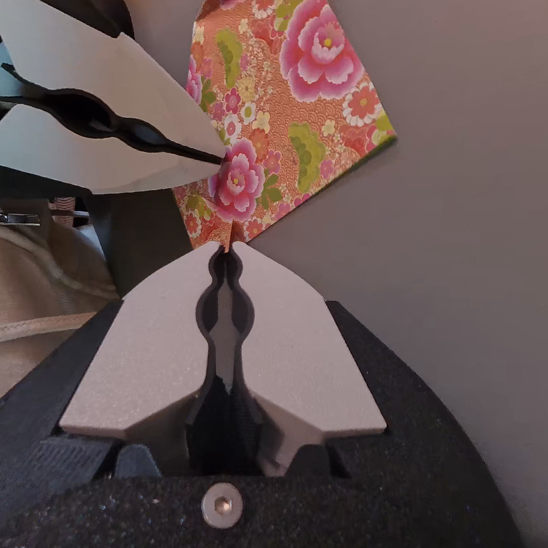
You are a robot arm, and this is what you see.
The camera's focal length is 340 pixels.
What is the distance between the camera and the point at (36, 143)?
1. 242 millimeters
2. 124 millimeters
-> 2
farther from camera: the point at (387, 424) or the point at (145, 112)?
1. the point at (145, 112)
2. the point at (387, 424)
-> 1
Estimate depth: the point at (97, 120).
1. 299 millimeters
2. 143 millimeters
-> 2
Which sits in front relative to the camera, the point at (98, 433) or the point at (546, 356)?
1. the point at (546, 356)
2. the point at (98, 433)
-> 2
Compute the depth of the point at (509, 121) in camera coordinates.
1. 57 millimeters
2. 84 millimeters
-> 2
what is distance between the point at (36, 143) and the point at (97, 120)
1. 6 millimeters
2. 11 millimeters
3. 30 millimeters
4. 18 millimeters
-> 3
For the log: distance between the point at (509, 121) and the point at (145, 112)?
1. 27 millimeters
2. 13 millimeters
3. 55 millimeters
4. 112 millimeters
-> 4
